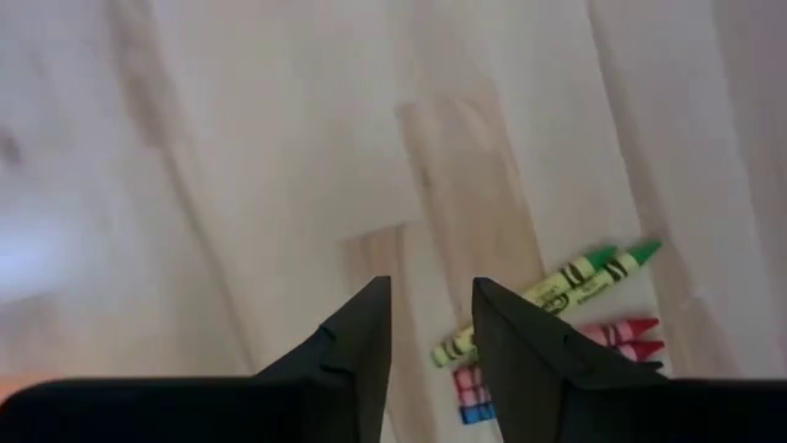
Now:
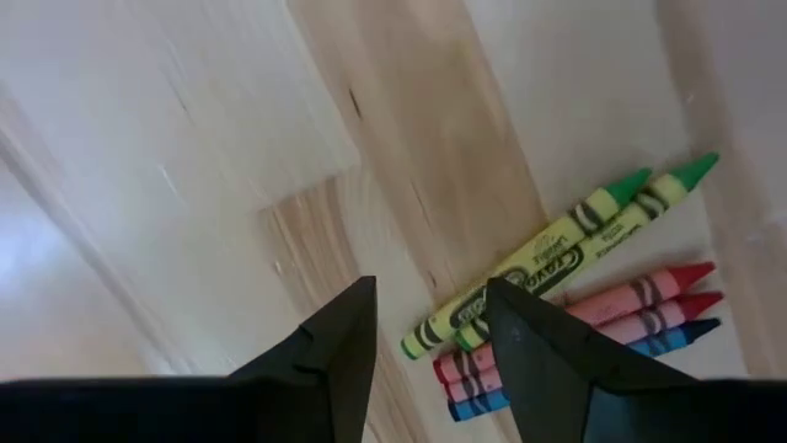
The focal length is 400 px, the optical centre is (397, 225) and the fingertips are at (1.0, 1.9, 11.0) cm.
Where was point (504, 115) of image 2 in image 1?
[523, 199]
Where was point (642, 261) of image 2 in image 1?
[609, 312]
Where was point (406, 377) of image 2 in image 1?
[429, 382]
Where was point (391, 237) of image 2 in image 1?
[435, 274]
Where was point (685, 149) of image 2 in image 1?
[639, 238]
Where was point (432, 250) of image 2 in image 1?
[463, 285]
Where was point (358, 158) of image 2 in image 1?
[421, 215]
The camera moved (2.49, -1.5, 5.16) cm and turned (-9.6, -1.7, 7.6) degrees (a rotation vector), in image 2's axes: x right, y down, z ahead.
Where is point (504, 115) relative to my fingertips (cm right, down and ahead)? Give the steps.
Match in image 1: (523, 199)
Lens distortion: small
With the camera's turn undone = (523, 199) rotated by (9.6, 1.7, -7.6) degrees = (531, 112)
Disparity in x = 531 - 504 = 27 px
Pixels from centre = 531 - 397 = 134 px
Depth = (focal length * move right - pixels from centre * move ahead) / disparity = (400 * 2.49 - 134 * 5.16) / 27 = (996 - 691.44) / 27 = 304.56 / 27 = 11.3 cm
Right of the camera = (x - centre x) * depth / focal length = (504 - 397) * 11.3 / 400 = 3.0 cm
Down from the camera = (y - centre y) * depth / focal length = (115 - 225) * 11.3 / 400 = -3.1 cm
Offset = (right, down, depth) - fingertips = (3.0, -3.1, 11.3) - (1.0, 1.9, 11.0) = (2.0, -5.0, 0.3) cm
Between the fingers? no
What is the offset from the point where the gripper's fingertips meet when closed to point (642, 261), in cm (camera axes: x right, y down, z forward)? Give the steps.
Match in image 1: (609, 312)
Lens distortion: small
With the camera's turn undone = (609, 312) rotated by (9.6, 1.7, -7.6) degrees = (626, 215)
Disparity in y = 215 - 261 = -46 px
Pixels from centre = 215 - 225 = -10 px
Depth = (focal length * move down - pixels from centre * move ahead) / disparity = (400 * (-1.5) - (-10) * 5.16) / (-46) = (-600 - (-51.6)) / (-46) = -548.4 / (-46) = 11.9 cm
Right of the camera = (x - centre x) * depth / focal length = (642 - 397) * 11.9 / 400 = 7.3 cm
Down from the camera = (y - centre y) * depth / focal length = (261 - 225) * 11.9 / 400 = 1.1 cm
Offset = (right, down, depth) - fingertips = (7.3, 1.1, 11.9) - (1.0, 1.9, 11.0) = (6.3, -0.8, 0.9) cm
Between the fingers? no
